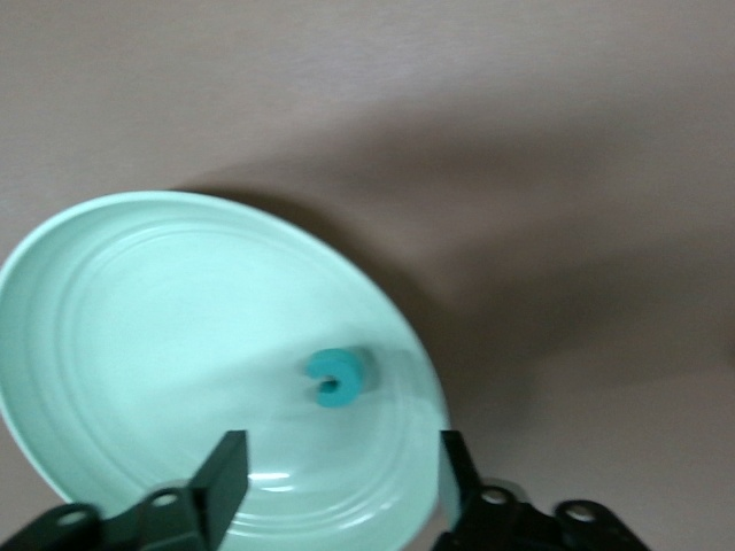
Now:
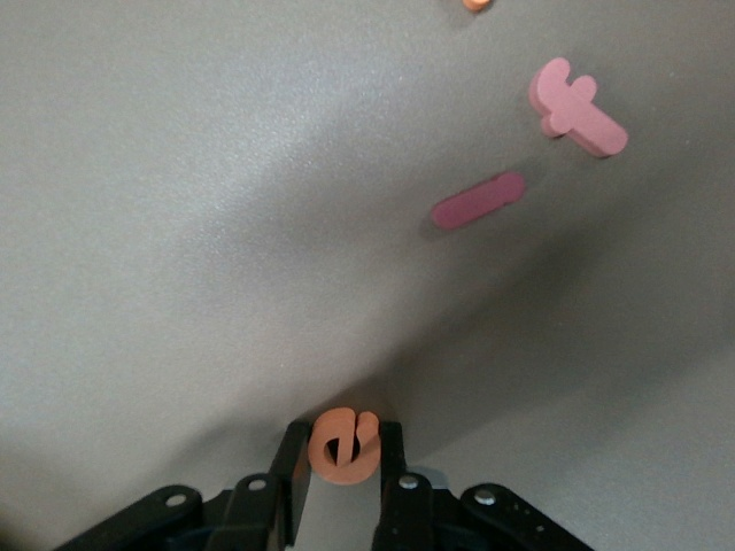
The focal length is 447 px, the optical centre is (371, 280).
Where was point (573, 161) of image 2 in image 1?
out of view
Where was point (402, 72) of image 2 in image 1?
out of view
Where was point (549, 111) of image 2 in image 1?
out of view
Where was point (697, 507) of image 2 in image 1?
out of view
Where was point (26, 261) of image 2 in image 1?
[602, 68]
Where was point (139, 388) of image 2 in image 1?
[625, 228]
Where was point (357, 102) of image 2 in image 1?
out of view
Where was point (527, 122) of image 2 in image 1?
out of view
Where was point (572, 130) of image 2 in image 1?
out of view
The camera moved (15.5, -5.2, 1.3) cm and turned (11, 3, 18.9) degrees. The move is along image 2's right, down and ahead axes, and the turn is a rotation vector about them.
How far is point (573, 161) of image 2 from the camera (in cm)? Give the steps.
Same point in image 1: out of view, so can't triangulate
Estimated depth ~ 13.7 cm
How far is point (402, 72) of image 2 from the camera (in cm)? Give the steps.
Same point in image 1: out of view, so can't triangulate
Estimated depth ~ 13.1 cm
